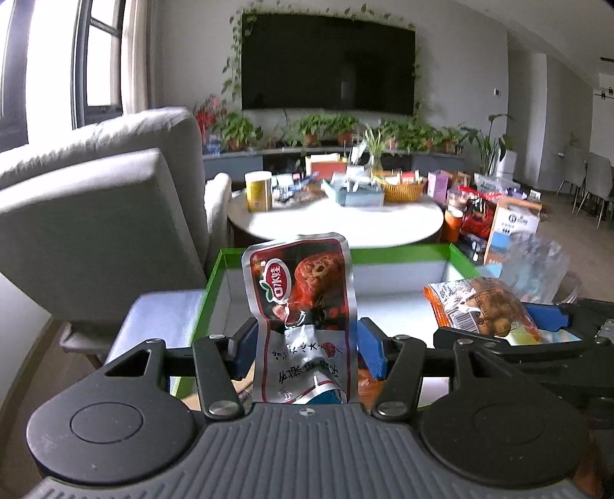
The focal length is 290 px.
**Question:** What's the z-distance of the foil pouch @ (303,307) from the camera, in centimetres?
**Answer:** 15.7 centimetres

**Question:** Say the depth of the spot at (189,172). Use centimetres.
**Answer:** 50.0 centimetres

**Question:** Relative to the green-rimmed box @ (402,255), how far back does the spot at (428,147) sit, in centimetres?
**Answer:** 203.8 centimetres

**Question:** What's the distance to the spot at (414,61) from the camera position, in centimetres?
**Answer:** 211.0 centimetres

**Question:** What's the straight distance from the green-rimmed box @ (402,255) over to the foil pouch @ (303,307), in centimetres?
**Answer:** 20.4 centimetres

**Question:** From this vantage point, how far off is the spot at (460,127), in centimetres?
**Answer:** 249.7 centimetres

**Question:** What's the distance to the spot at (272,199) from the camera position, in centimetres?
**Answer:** 92.0 centimetres

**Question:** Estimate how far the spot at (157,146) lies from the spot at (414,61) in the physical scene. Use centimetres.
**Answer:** 268.6 centimetres

